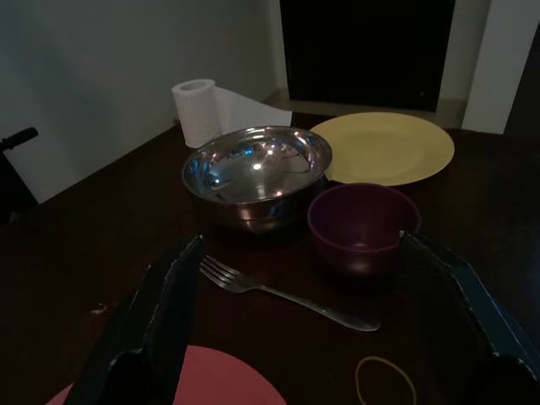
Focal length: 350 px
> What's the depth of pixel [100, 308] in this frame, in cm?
32.8 centimetres.
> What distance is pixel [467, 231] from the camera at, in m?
Approximately 0.357 metres.
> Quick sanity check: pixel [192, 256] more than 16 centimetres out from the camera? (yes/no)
No
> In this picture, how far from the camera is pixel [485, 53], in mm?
About 1078 millimetres from the camera.
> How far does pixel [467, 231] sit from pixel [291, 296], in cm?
Close to 19.9 centimetres.
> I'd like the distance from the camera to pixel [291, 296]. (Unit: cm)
Estimated at 30.9 centimetres.
